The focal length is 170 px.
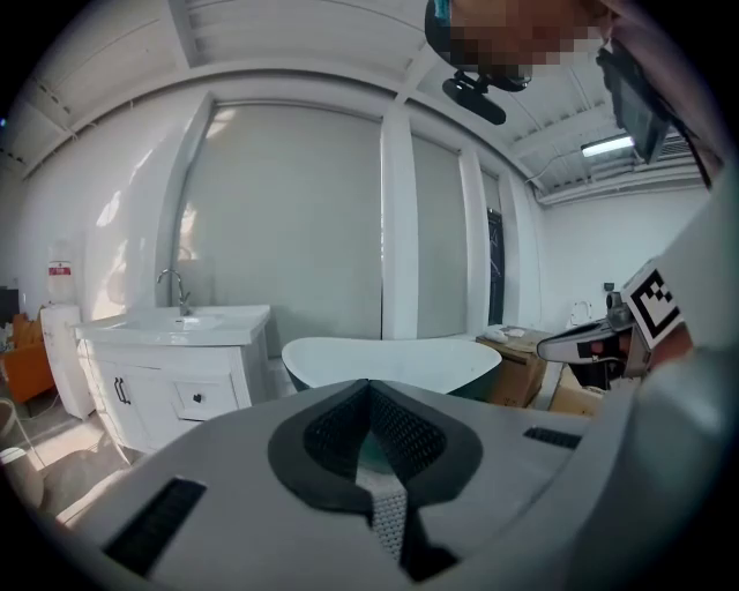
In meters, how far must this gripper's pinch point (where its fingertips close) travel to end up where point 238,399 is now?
0.674

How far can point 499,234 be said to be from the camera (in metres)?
2.063

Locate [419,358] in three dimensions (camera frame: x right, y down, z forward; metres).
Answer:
(0.363, 0.444, 1.153)

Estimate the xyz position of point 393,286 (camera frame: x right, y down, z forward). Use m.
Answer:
(0.186, -0.058, 1.259)

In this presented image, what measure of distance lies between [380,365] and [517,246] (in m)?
2.357

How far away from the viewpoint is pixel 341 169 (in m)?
1.191

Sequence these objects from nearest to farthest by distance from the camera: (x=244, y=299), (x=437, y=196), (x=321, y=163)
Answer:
(x=244, y=299)
(x=321, y=163)
(x=437, y=196)

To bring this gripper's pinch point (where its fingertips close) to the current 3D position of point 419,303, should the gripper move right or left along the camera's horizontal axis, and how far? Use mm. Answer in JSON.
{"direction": "right", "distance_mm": 444}

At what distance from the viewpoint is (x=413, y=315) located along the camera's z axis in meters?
1.300

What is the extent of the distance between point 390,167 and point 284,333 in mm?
1480

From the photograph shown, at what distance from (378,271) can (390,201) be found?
21.91 inches

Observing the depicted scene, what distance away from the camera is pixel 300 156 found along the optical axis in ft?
3.517

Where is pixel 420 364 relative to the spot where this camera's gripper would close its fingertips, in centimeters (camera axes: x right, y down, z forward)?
(36.3, 43.0, 103.5)

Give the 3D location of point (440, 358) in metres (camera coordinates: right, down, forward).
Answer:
(0.531, 0.464, 1.180)

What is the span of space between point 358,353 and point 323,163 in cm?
139.9

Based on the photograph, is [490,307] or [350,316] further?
[490,307]

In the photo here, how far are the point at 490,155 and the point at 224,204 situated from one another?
113.02 inches

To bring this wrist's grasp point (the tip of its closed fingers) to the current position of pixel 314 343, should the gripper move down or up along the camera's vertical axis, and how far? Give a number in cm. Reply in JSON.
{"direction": "down", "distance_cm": 21.0}

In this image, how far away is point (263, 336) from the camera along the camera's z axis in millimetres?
907

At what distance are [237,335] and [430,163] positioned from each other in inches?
81.81

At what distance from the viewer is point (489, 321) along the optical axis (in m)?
2.059

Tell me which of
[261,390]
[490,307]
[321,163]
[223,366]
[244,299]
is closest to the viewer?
[223,366]

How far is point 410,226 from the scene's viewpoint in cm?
125.9

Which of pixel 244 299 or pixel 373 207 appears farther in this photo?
pixel 373 207

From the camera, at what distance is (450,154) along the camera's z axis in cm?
160.5

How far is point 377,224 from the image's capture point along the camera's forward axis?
132.8cm

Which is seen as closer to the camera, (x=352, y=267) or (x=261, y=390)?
(x=261, y=390)
